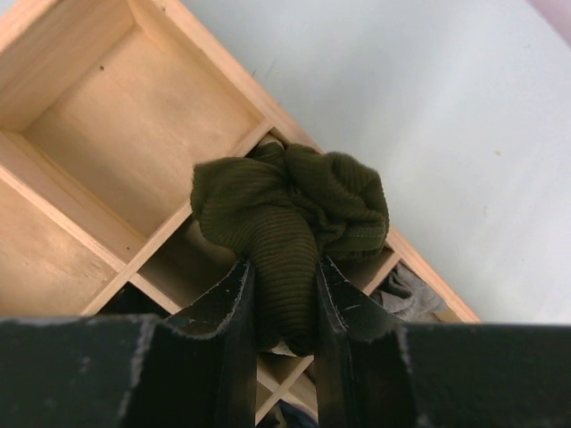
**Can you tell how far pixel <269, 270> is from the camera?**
11.9 cm.

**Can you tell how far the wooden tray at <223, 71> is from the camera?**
15.6 cm.

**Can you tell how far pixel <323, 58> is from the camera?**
20.5 cm.

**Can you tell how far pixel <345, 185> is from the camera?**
14.2 cm.

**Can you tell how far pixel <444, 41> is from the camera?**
22.7 cm.

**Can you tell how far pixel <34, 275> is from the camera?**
20.3 cm.

